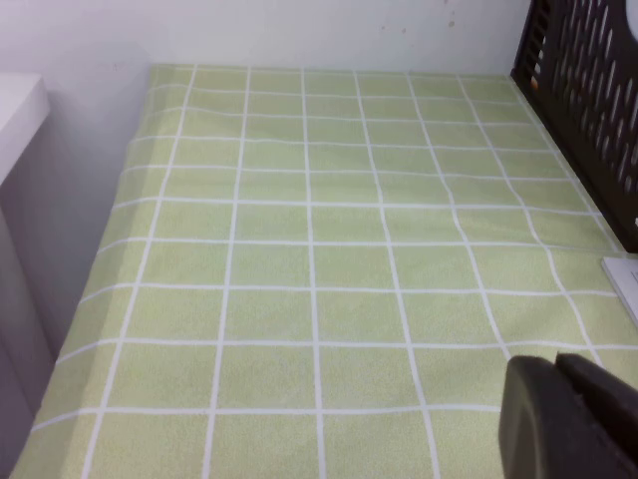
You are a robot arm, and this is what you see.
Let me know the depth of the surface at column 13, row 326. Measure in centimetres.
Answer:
67.2 centimetres
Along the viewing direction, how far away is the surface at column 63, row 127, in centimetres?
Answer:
61.8 centimetres
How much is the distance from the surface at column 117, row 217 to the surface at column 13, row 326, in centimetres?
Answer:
36.2 centimetres
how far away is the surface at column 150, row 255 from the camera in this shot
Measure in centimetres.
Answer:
36.0 centimetres
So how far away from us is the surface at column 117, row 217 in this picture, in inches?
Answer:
15.5 inches
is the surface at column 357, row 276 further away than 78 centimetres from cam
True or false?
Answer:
False
